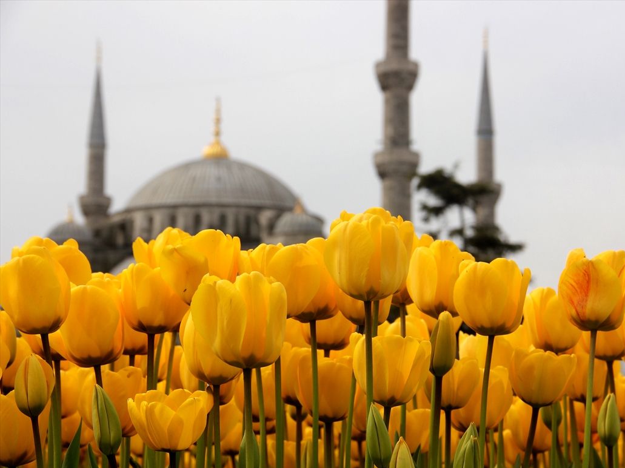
Input: depth of the green stem seen at (485, 396)
Output: 4.0 feet, roughly.
Input: What is the distance between the camera and the tulip bud seen at (105, 422)?
Output: Approximately 3.9 feet.
Input: What's the camera depth reading for the point at (469, 288)?
Output: Estimated at 4.0 feet.
